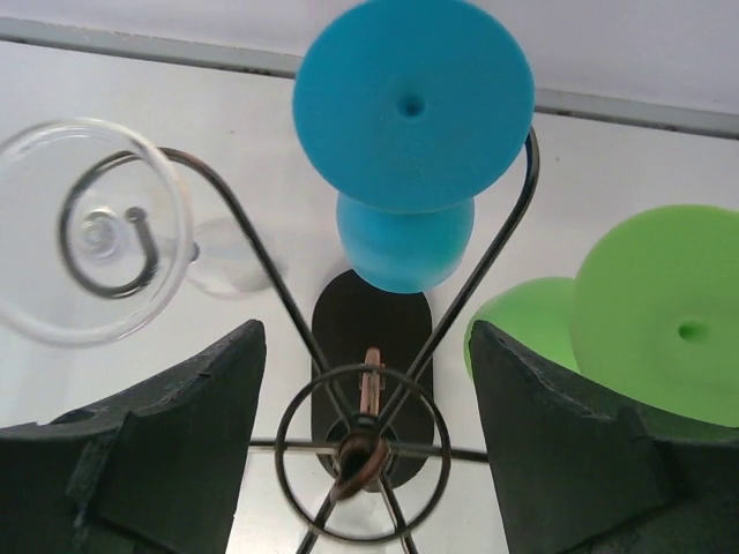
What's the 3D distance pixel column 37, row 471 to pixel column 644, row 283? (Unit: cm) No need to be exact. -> around 15 centimeters
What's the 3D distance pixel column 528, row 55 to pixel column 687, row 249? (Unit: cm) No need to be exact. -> around 41 centimeters
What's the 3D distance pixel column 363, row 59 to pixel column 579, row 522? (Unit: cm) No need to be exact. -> around 13 centimeters
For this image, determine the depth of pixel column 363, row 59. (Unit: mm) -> around 139 millimeters
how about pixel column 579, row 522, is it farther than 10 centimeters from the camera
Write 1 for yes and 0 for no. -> 0
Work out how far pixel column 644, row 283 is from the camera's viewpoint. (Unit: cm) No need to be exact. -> around 13 centimeters
